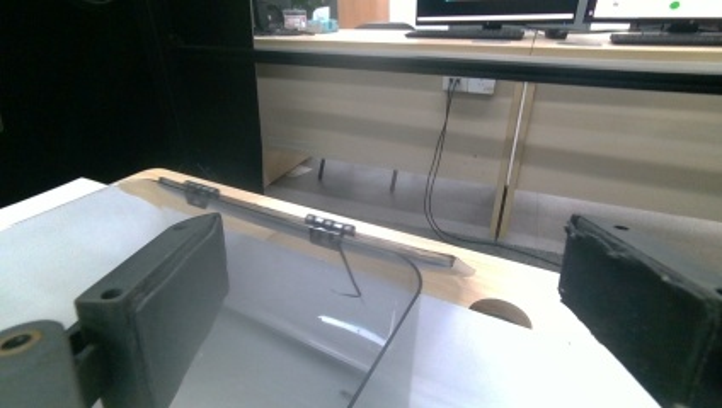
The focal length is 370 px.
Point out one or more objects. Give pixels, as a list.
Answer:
- desk [511, 46]

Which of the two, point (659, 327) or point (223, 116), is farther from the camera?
point (223, 116)

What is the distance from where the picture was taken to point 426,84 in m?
1.292

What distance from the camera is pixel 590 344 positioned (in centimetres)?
24.6

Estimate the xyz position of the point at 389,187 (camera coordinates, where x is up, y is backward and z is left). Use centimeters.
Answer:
(8.0, -192.6, -15.0)

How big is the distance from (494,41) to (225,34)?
882mm

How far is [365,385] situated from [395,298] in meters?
0.078

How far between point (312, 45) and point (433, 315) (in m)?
1.159

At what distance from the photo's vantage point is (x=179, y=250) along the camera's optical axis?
0.243 feet

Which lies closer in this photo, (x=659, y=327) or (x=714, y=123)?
(x=659, y=327)

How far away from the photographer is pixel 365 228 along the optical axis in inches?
16.60

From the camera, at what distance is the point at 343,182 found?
200.3cm

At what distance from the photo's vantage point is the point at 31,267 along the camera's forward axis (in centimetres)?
33.6

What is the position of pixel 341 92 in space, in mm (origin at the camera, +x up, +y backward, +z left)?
(437, -1459, 74)

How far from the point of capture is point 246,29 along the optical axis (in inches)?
45.04

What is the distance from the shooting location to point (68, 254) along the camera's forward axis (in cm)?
35.3

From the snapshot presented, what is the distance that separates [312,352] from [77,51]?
1314mm

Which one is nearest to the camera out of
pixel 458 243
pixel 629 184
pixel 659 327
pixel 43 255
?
pixel 659 327
